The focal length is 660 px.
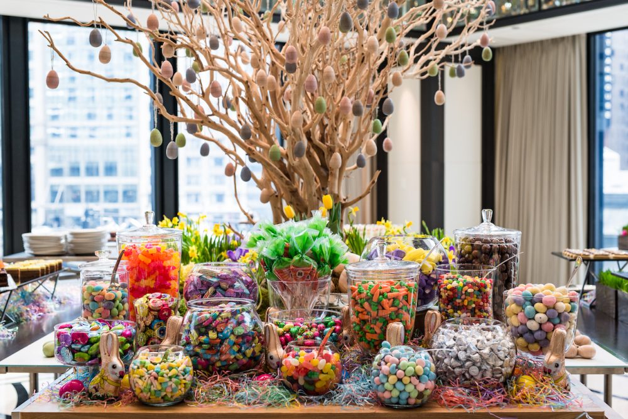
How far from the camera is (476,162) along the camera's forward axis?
554 centimetres

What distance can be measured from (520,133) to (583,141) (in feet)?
1.68

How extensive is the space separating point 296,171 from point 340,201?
0.67 ft

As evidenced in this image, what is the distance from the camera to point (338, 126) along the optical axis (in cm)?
202

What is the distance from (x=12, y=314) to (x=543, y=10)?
384 cm

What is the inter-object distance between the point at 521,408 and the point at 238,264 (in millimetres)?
669

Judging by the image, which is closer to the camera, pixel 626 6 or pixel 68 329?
pixel 68 329

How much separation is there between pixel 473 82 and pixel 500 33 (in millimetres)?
533

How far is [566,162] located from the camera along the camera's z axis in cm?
518

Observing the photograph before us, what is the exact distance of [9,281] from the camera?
2.84 metres

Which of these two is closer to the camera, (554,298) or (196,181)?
(554,298)

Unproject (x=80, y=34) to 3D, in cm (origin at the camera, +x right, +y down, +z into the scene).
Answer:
(-170, -127, 477)

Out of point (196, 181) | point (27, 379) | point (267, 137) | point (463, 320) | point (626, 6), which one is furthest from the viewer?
point (196, 181)

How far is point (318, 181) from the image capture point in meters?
2.12

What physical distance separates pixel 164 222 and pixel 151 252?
0.88 m

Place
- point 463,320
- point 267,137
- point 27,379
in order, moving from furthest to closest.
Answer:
point 27,379 → point 267,137 → point 463,320

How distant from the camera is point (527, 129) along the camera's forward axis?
5406 millimetres

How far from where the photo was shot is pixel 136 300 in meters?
1.46

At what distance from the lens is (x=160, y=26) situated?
4781 millimetres

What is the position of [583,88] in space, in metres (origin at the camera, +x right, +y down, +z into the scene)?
(2.10, -0.94, 5.11)

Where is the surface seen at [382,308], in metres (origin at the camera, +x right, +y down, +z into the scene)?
(0.14, 0.20, 1.32)

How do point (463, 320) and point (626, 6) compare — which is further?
point (626, 6)

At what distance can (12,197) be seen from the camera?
4.53 m
